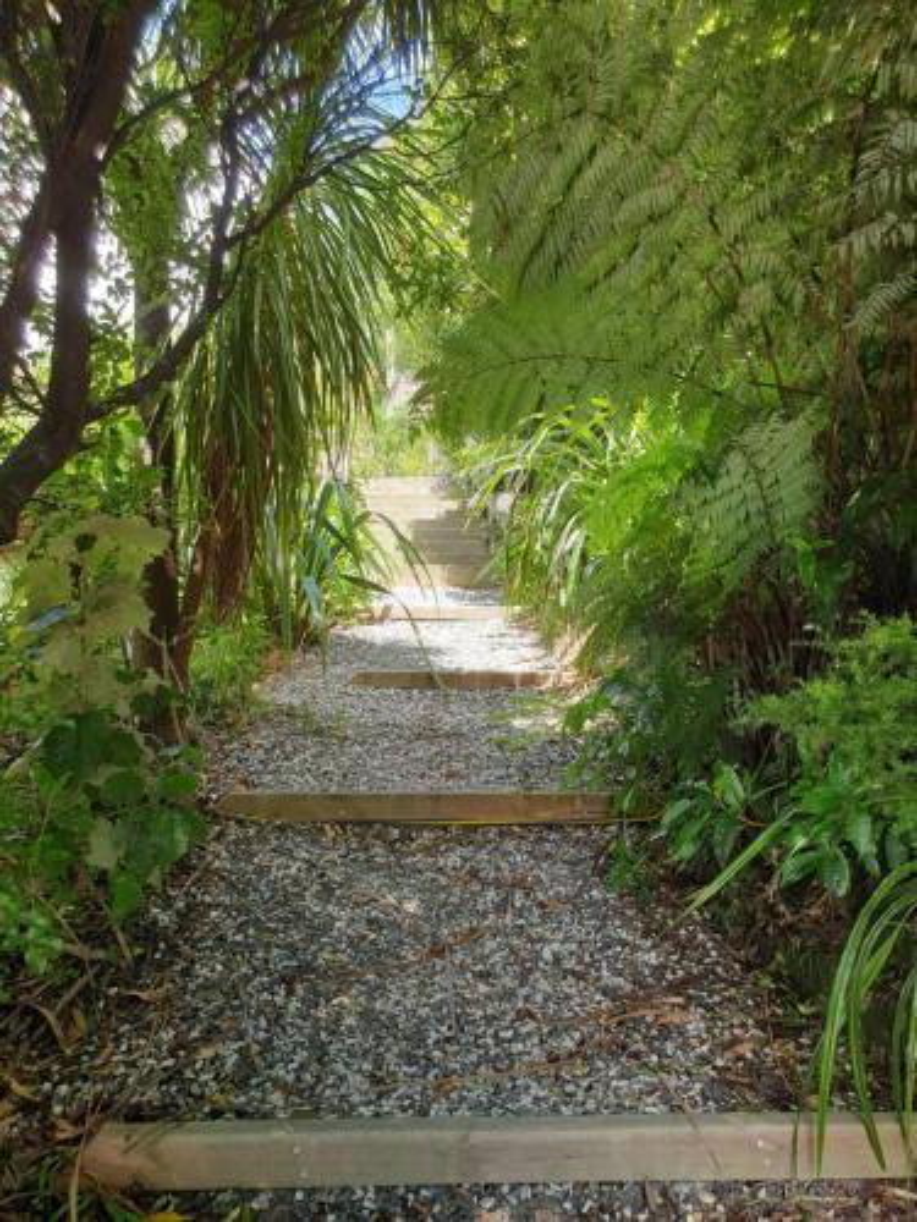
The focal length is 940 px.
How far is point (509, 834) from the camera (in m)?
3.00
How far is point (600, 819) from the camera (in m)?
3.03
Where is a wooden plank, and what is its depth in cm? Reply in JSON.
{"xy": [419, 805], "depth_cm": 303.5}
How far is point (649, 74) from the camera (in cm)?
202.8
